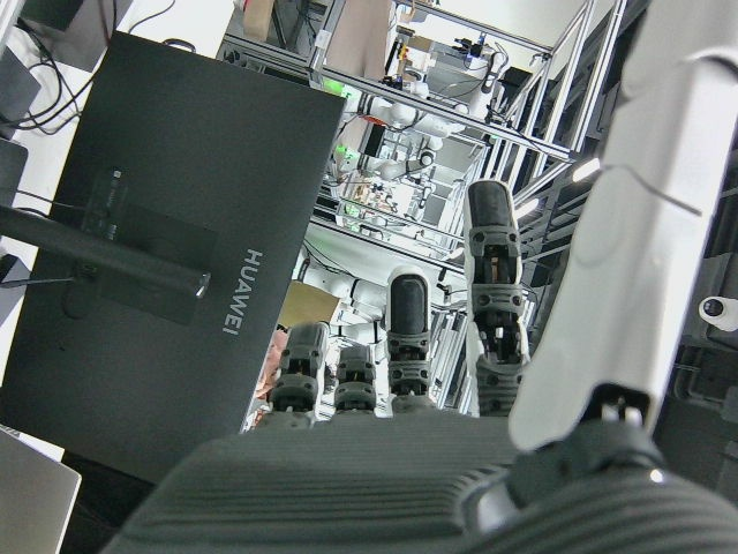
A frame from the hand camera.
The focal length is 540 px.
- Any idea how far the point at (322, 484) is from the point at (679, 202)? In inches, please. Round it. Leave out the unit.
= 3
- Compute the depth of the point at (330, 104) in camera coordinates. In inches, please. Round it. Leave out the unit.
= 26
- Depth of the point at (398, 389) from the viewer? In inches, please. Round it. Leave out the unit.
= 9
- Quick one: the point at (679, 202) or the point at (98, 73), which is farther out from the camera?
= point at (98, 73)
- Would you say the point at (473, 536) is behind the point at (157, 35), depth-wise, from the camera's view? Reply YES or NO.
= NO
- Next, the distance between the point at (330, 104) and the point at (98, 73). In inches, please. Round it. Leave out the unit.
= 12
